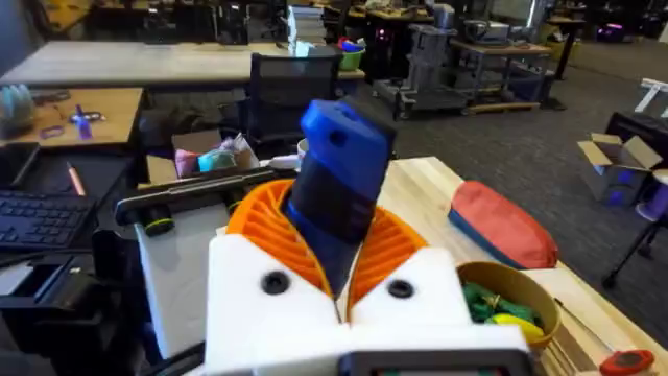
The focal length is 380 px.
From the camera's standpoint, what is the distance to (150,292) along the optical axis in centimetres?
27.8

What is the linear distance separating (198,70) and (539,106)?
4.187 metres

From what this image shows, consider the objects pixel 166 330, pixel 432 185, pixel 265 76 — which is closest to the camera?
pixel 166 330

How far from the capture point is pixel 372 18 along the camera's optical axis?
445.1 centimetres

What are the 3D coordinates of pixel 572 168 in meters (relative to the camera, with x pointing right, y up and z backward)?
(2.000, 0.119, -3.260)

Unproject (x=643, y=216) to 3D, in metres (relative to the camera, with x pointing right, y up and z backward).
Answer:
(2.109, -0.236, -2.636)

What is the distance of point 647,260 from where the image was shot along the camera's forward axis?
2.237 m

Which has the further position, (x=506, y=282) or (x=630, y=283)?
(x=630, y=283)

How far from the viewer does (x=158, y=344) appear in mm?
289

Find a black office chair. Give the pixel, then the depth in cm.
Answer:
[294,89], 189.4 cm

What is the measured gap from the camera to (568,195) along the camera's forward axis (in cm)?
285.2

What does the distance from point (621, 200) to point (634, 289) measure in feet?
3.161

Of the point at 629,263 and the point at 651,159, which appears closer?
the point at 629,263

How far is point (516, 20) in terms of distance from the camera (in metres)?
4.493

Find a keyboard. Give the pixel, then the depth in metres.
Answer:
(42, 217), 0.647 metres

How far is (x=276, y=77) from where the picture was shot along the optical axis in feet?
6.023

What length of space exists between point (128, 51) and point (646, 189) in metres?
3.592

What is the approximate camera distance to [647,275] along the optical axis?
2125 mm

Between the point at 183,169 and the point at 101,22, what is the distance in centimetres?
397.9
